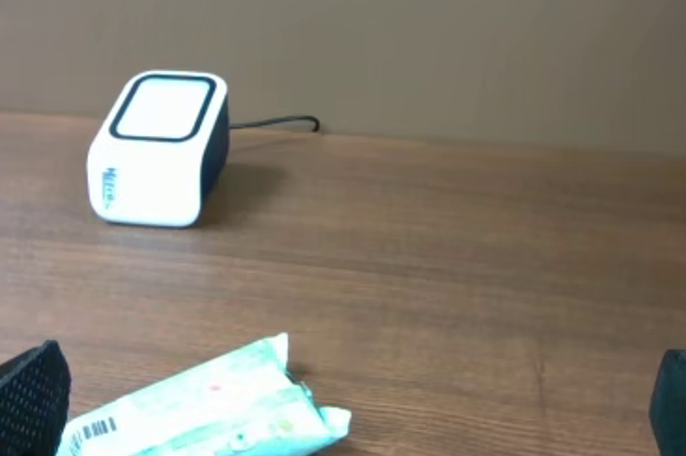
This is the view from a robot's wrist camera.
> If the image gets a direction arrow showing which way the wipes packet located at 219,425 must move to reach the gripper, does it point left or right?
Right
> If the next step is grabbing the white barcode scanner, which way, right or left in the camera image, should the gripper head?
Left
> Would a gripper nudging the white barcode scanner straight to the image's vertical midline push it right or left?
Right
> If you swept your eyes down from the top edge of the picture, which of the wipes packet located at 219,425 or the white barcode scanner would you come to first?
The white barcode scanner
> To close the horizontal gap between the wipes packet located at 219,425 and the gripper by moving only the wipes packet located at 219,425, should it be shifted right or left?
Right
